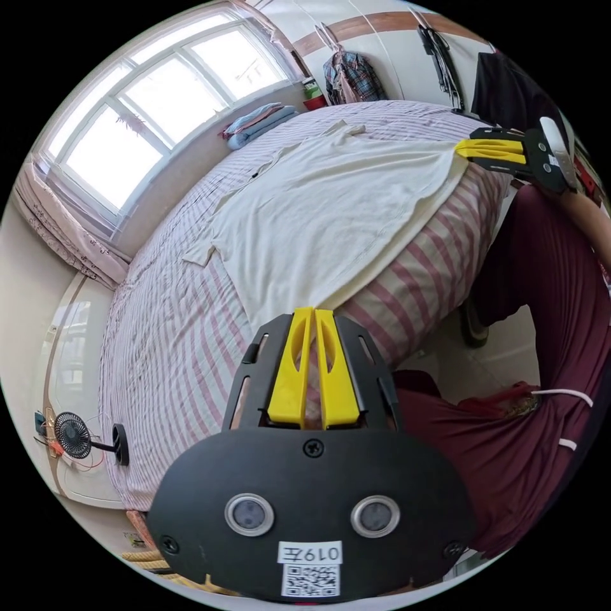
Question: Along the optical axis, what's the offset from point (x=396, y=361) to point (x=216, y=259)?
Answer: Around 5.8 in deeper.

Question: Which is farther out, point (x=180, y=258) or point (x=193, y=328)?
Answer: Point (x=180, y=258).

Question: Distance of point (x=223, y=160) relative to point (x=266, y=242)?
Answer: Somewhere around 59.4 in.

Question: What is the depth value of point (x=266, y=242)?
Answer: Roughly 11.8 in.

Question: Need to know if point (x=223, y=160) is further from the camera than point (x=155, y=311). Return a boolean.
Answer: true

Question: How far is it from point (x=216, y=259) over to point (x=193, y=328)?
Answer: I'd say 6.5 in.

